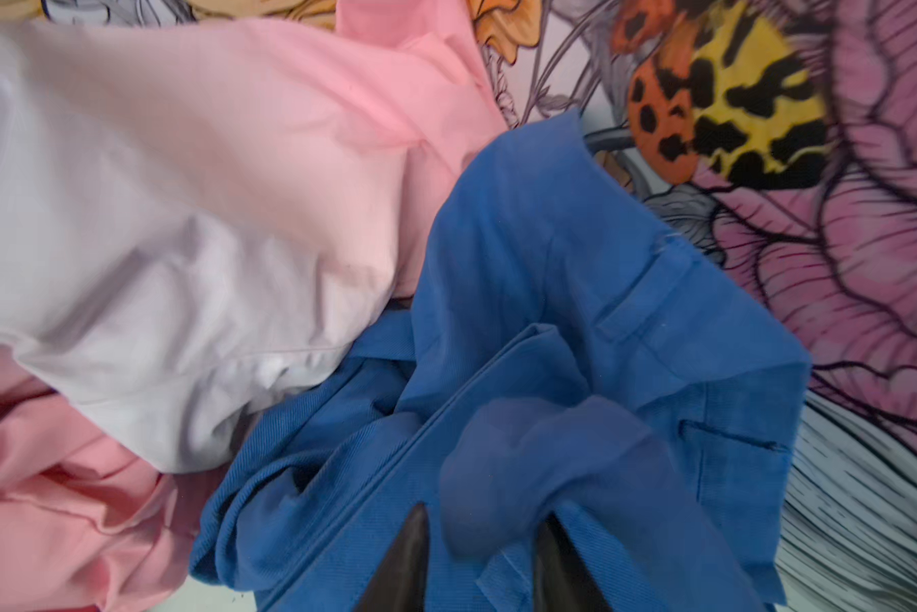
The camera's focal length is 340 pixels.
Q: Tell me whether the jaws would still fall short of the cloth located at (232, 167) once pushed 2.8 inches along their axis. (Y/N)
A: Y
Q: How far ahead along the tool axis is the pale pink garment located at (100, 521) from the TCP?
A: 1.5 inches
Q: On which side, left or right, of the fingers is the cloth located at (232, 167)?
A: left
Q: Should the TCP slide left or right to align with the pale pink garment located at (100, 521)?
A: left
